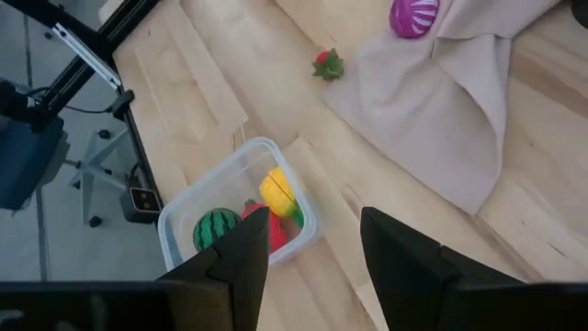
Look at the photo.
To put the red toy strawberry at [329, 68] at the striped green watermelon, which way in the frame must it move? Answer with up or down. down
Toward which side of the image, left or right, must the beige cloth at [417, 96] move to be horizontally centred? left
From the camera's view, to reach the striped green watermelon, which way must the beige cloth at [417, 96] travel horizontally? left
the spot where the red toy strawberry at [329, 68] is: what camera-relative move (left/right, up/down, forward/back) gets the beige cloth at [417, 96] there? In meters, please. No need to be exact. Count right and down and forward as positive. (-0.09, -0.04, 0.04)
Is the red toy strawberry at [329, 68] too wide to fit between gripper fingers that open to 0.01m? Yes
